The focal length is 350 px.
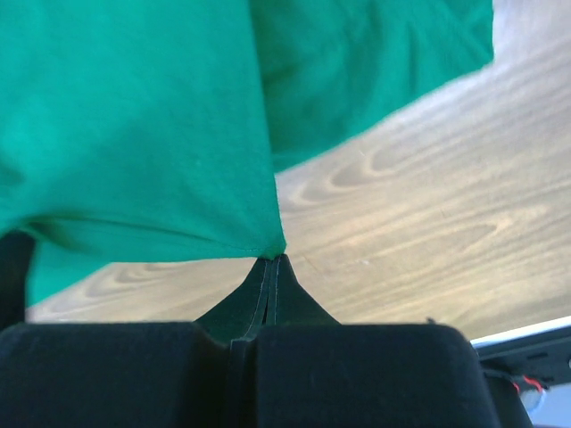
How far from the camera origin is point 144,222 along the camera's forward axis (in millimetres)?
217

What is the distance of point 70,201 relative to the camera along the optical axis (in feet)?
0.683

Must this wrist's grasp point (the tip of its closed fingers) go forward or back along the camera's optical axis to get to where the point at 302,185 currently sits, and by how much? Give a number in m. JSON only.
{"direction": "forward", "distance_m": 0.055}

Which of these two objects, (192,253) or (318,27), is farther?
(192,253)

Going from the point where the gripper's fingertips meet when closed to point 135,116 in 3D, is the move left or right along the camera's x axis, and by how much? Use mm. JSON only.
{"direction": "left", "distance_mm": 72}

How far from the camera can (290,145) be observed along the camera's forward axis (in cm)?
18.5

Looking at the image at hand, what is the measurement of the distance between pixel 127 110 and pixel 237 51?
0.065 meters

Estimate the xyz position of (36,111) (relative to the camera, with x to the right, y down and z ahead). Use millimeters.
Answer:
(-130, -54, 178)

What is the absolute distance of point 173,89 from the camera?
169 mm

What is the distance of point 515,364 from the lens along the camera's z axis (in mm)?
291

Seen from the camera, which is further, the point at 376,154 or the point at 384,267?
the point at 384,267

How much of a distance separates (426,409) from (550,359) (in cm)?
34.3

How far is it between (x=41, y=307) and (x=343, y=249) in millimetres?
253

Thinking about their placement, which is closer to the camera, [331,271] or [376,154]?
[376,154]

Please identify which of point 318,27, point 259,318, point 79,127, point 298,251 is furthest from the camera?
point 298,251

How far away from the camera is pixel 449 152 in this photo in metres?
0.187

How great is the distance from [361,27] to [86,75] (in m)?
0.131

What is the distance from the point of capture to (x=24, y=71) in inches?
6.55

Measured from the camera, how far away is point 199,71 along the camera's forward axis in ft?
0.537

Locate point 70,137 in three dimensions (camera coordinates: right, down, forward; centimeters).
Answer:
(-11.7, -4.2, 18.6)

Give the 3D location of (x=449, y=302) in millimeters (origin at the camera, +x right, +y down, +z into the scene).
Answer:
(120, 65, 259)

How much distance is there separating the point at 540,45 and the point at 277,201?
0.147m

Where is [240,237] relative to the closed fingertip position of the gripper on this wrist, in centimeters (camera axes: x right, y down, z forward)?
(-2.4, -0.6, 7.6)

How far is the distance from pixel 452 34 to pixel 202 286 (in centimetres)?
21.9

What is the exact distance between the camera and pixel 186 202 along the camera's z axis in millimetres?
207

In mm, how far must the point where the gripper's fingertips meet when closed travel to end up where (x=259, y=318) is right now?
68

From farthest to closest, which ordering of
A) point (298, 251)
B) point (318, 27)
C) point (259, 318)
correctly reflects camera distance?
point (298, 251) → point (318, 27) → point (259, 318)
